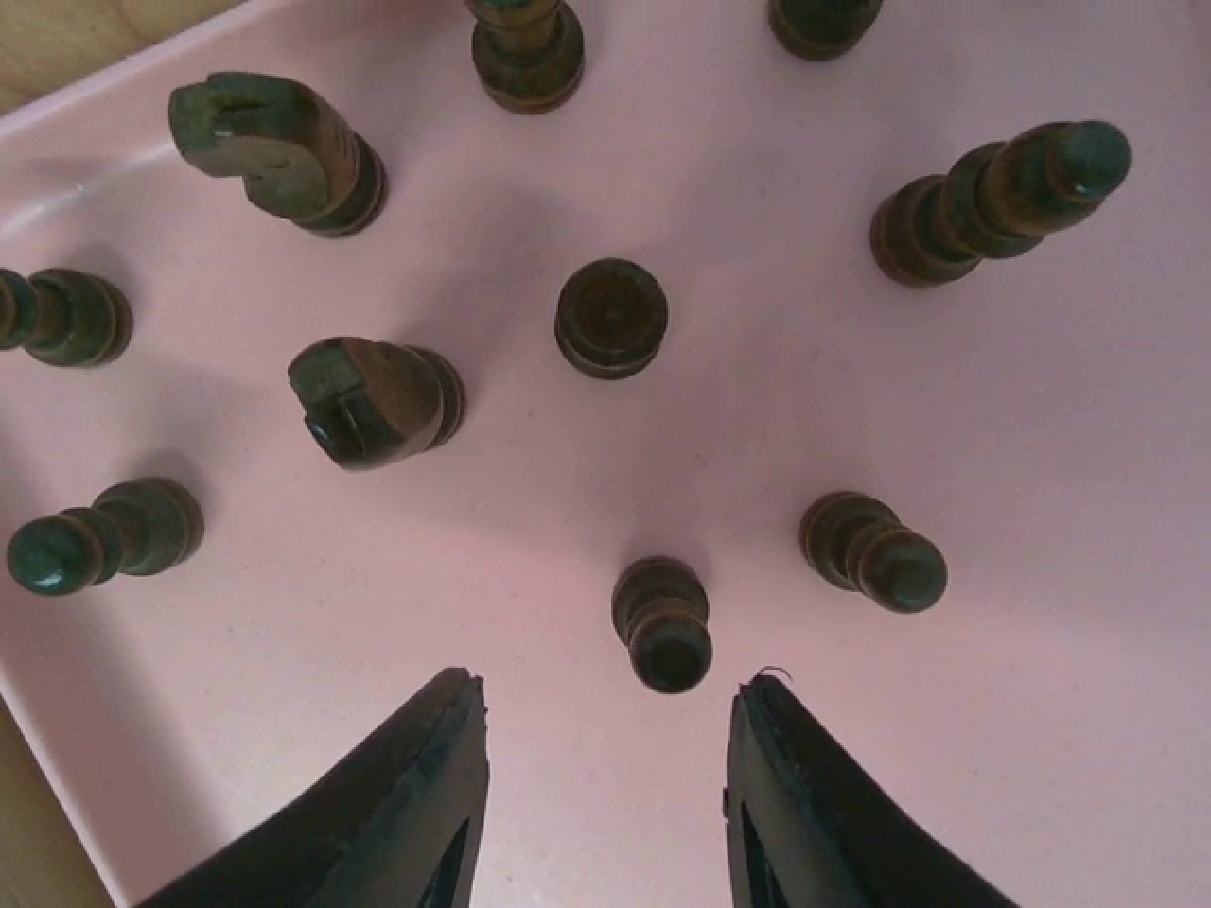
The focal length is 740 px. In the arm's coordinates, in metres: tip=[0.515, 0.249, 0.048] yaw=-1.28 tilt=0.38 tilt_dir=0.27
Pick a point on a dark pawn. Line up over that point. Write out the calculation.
Dark pawn: at (1018, 190)
Where the gripper would land: (613, 640)
Offset right in the picture ≈ 0.045 m
Offset up in the picture ≈ 0.065 m
Picture right, in the arm's axes = (cos(yaw), sin(yaw)) = (cos(-1.28), sin(-1.28)) = (0.287, -0.958)
Picture up, in the arm's axes = (-sin(yaw), cos(yaw)) = (0.958, 0.287)
Move = offset right × picture right + offset up × picture up = 0.045 × (0.287, -0.958) + 0.065 × (0.958, 0.287) = (0.075, -0.024) m
New position = tip + move = (0.515, 0.249) + (0.075, -0.024) = (0.590, 0.225) m
Length of the move = √(0.075² + (-0.024)²) = 0.079 m
Already lined up (within 0.02 m)? 0.079 ≥ 0.02, so no
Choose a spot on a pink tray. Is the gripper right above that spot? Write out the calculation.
Pink tray: at (1018, 405)
Where the gripper would land: (613, 640)
Offset right in the picture ≈ 0.067 m
Offset up in the picture ≈ 0.040 m
Picture right, in the arm's axes = (cos(yaw), sin(yaw)) = (cos(-1.28), sin(-1.28)) = (0.287, -0.958)
Picture up, in the arm's axes = (-sin(yaw), cos(yaw)) = (0.958, 0.287)
Move = offset right × picture right + offset up × picture up = 0.067 × (0.287, -0.958) + 0.040 × (0.958, 0.287) = (0.058, -0.053) m
New position = tip + move = (0.515, 0.249) + (0.058, -0.053) = (0.573, 0.196) m
Length of the move = √(0.058² + (-0.053)²) = 0.079 m
Lined up (within 0.02 m)? 0.079 ≥ 0.02, so no
